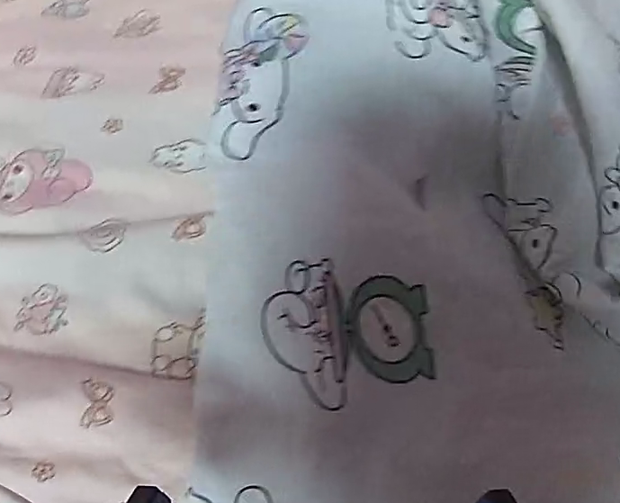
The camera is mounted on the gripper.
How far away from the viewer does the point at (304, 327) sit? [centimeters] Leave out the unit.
15.7

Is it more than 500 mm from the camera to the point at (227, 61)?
no

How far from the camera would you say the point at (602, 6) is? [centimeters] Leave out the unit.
18.3

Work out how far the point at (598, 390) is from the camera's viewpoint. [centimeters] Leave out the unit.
16.8

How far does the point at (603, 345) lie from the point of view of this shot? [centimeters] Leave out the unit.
17.8

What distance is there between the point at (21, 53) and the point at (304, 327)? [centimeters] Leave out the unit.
19.4

